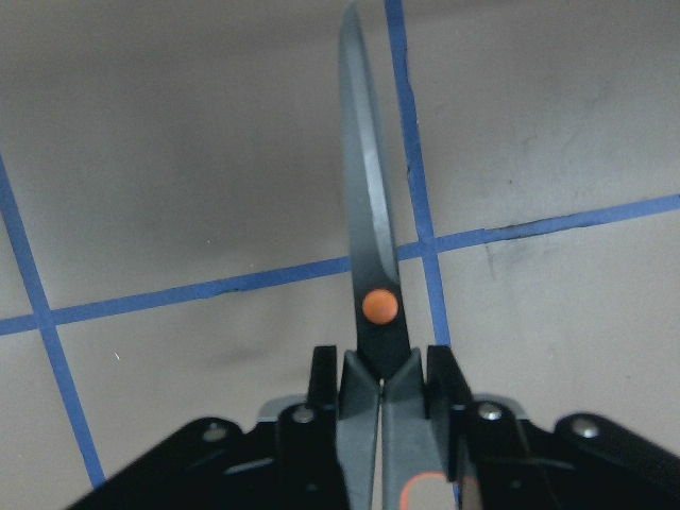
Estimate the distance between the camera and pixel column 252, row 62. (in inches) A rough figure will do. Digits only.
11
Which is the more faraway one, pixel column 162, row 445 or pixel column 506, row 288?
pixel column 506, row 288
distance from camera to pixel column 306, row 121 in inches? A rough figure will do. Digits only.
12
What's the distance to pixel column 30, row 157 from the camera position in inches? A rough figure will do. Digits only.
11
Based on this photo, what's the distance between pixel column 162, row 445 and pixel column 506, row 288 in inches? A rough figure will do. Digits only.
10
Depth estimate for pixel column 567, row 88, please. (in inches) A rough figure will do. Digits only.
12
